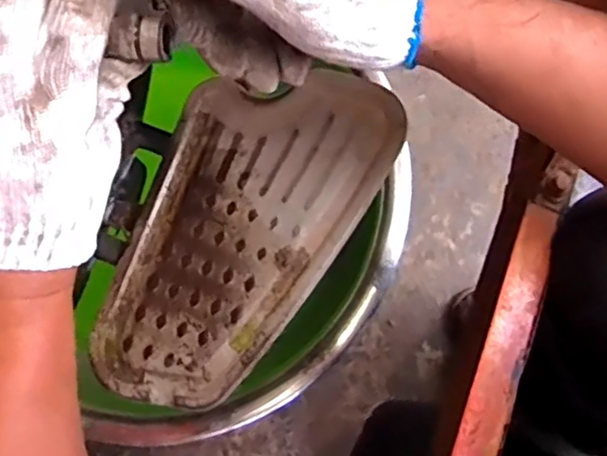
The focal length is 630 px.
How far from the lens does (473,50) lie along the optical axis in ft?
0.949

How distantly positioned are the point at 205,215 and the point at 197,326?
0.093 m

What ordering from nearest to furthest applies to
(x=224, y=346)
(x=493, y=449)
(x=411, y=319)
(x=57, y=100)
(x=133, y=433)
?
(x=57, y=100), (x=493, y=449), (x=224, y=346), (x=133, y=433), (x=411, y=319)

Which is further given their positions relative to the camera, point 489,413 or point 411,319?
point 411,319

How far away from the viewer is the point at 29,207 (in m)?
0.272

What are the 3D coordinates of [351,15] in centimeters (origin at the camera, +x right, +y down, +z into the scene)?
(2.0, -9.0, 26.8)

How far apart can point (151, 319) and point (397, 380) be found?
407 mm

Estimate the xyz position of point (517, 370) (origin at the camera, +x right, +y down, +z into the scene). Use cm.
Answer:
(13.5, 9.0, 40.3)

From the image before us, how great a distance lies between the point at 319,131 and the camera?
0.522m

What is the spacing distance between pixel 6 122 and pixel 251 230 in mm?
282

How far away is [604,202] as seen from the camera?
14.70 inches

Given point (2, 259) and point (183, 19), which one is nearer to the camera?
point (2, 259)

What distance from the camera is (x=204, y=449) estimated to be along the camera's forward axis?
31.46 inches

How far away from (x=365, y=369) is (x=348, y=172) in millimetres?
379

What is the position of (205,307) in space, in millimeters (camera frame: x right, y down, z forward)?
(-81, 65, 520)

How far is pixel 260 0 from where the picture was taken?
0.267 metres

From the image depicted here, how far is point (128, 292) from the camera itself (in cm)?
53.2

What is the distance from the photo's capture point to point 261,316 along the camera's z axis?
0.515 meters

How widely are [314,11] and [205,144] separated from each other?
0.958 ft

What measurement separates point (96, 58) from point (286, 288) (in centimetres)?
28.3

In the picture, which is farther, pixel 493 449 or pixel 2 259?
pixel 493 449

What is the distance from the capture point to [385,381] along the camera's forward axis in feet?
2.688

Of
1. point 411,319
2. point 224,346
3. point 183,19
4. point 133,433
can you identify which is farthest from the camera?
point 411,319
